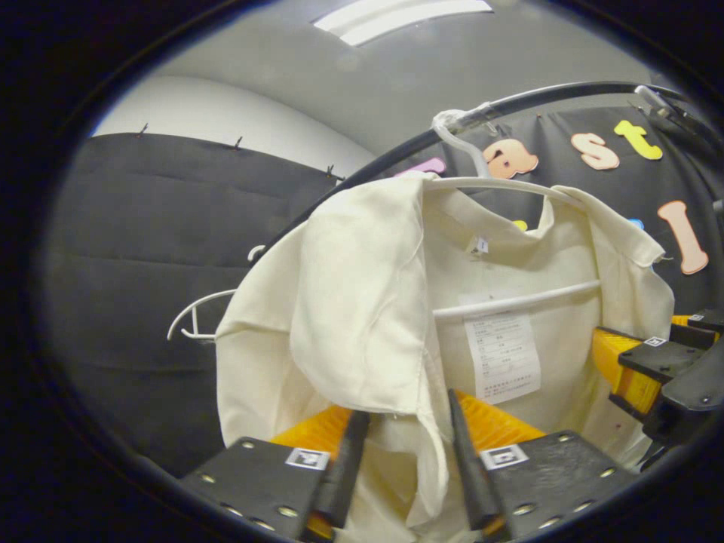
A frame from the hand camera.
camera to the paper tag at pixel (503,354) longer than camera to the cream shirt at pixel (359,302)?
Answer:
Yes
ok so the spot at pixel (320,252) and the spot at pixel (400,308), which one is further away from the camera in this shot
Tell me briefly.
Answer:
The farther one is the spot at pixel (320,252).
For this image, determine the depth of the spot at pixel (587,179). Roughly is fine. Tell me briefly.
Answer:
Roughly 53 centimeters from the viewpoint.
